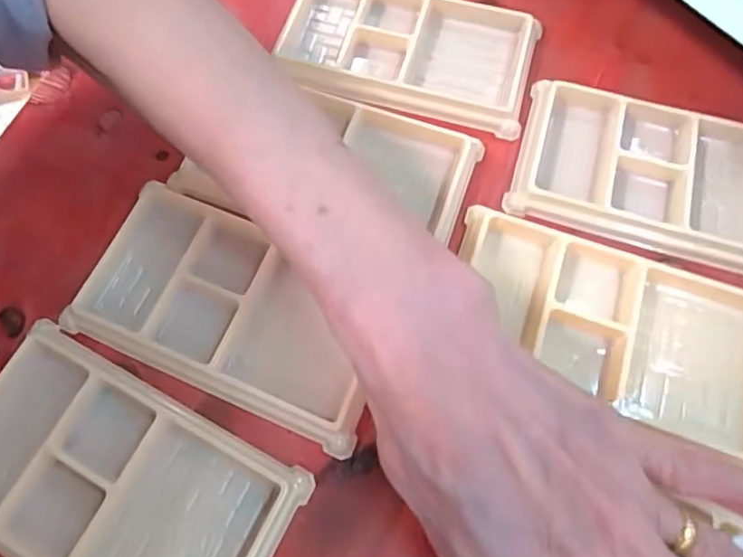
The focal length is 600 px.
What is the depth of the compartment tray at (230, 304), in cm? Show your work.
Edges: (87, 278), (363, 411)
Real size ~ 13.3 cm
Size in pixels = sqrt((363 - 87)**2 + (411 - 278)**2) = 306 px
Distance = focal length * real size / size in pixels = 600 * 13.3 / 306 = 26.1 cm
